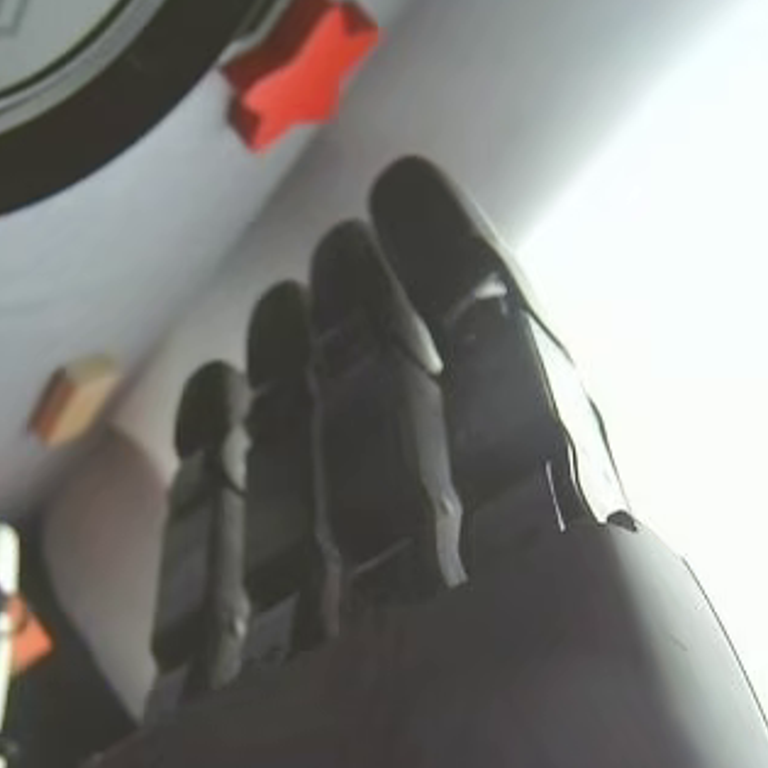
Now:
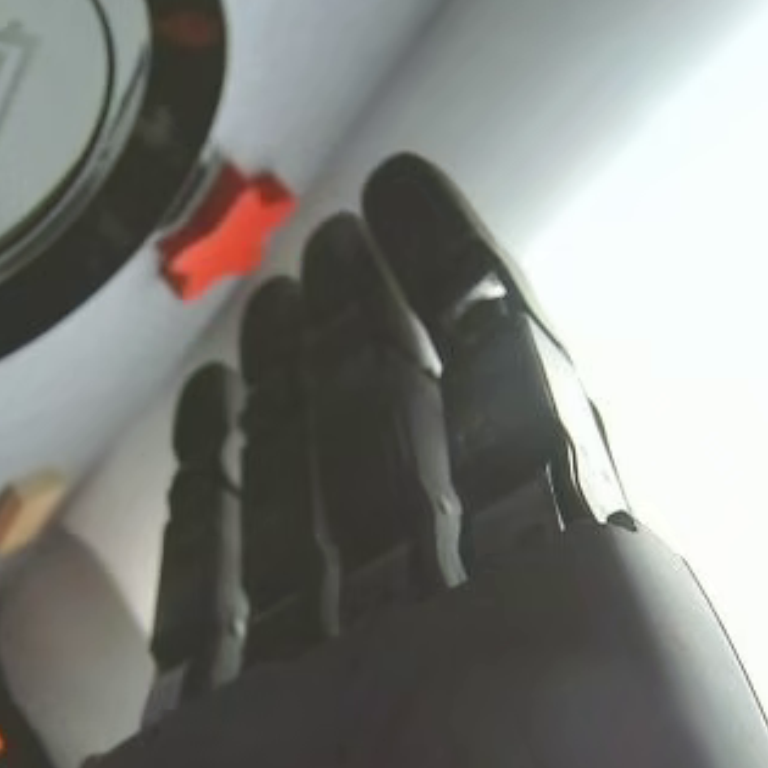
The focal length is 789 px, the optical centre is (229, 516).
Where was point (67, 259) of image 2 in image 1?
[134, 75]
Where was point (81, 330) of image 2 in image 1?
[143, 180]
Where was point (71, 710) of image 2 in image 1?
[119, 619]
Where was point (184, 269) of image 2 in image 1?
[256, 107]
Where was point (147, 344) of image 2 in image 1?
[209, 209]
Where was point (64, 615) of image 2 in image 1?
[114, 515]
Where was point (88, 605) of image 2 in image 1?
[139, 505]
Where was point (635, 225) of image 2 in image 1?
[760, 61]
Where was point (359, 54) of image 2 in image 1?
out of view
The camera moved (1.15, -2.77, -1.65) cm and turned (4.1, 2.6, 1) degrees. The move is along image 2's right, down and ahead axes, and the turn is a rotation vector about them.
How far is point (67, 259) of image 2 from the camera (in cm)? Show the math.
Match in image 1: (134, 75)
Lens distortion: small
Corrected for the turn = (134, 75) rotated by (-4.1, -2.6, -1) degrees = (95, 146)
Disparity in y = 146 - 259 = -113 px
Pixels from centre = 146 - 516 = -370 px
Depth = (focal length · move down - pixels from centre · move ahead) / disparity = (789 · (-2.77) - (-370) · (-1.65)) / (-113) = (-2185.53 - 610.5) / (-113) = -2796.03 / (-113) = 24.7 cm
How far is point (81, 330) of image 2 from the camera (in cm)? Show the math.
Match in image 1: (143, 180)
Lens distortion: small
Corrected for the turn = (143, 180) rotated by (-4.1, -2.6, -1) degrees = (104, 245)
Disparity in y = 245 - 330 = -85 px
Pixels from centre = 245 - 516 = -271 px
Depth = (focal length · move down - pixels from centre · move ahead) / disparity = (789 · (-2.77) - (-271) · (-1.65)) / (-85) = (-2185.53 - 447.15) / (-85) = -2632.68 / (-85) = 31.0 cm
